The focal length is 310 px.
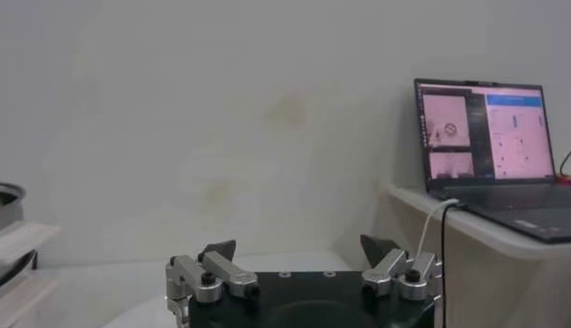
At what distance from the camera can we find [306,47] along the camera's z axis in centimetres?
68.4

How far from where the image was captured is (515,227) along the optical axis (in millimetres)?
458

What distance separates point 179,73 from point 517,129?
0.80m

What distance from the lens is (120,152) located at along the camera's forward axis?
0.62 meters

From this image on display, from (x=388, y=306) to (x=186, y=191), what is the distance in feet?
1.92

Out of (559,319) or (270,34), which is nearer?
(270,34)

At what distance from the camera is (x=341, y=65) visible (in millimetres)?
708

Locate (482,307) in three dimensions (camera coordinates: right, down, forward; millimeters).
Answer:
(572, 418, 881)

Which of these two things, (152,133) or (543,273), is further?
(543,273)

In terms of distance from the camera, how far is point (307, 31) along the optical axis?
26.78 inches

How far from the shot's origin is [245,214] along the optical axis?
702mm

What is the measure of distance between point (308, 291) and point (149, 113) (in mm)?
581

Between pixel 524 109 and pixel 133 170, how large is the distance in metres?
0.93

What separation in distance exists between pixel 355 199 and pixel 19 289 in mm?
634

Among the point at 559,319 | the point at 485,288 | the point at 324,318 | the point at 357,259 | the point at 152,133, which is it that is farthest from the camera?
the point at 559,319

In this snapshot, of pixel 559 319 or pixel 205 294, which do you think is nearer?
pixel 205 294

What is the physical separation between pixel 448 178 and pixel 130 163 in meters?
0.68

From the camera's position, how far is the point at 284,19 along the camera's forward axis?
0.67 meters

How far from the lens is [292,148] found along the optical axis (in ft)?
2.32

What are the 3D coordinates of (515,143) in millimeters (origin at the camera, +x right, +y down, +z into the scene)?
(559, -50, 746)

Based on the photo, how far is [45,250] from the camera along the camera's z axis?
614 millimetres

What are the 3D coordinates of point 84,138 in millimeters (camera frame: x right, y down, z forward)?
(-395, -50, 605)

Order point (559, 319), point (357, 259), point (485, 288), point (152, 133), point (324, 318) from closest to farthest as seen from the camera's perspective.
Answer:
point (324, 318), point (152, 133), point (357, 259), point (485, 288), point (559, 319)
